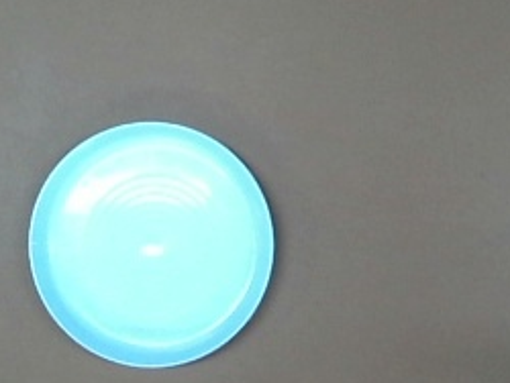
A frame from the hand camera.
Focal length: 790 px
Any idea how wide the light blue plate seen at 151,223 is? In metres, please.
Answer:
~0.185 m
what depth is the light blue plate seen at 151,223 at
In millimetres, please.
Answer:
~608 mm
